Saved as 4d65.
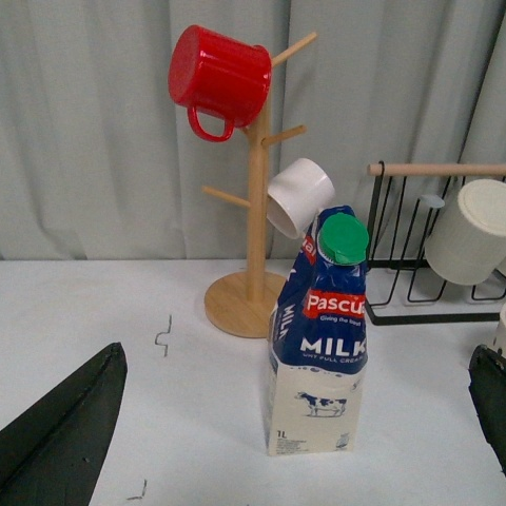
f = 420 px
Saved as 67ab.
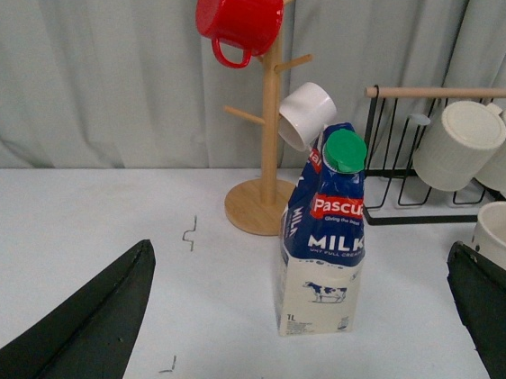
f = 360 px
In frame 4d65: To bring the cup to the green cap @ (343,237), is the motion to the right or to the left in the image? right
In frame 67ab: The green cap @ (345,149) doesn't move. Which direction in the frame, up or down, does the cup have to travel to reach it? down
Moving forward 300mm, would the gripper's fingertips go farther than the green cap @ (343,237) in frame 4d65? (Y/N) Y
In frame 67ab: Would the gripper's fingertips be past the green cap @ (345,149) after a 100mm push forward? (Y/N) N
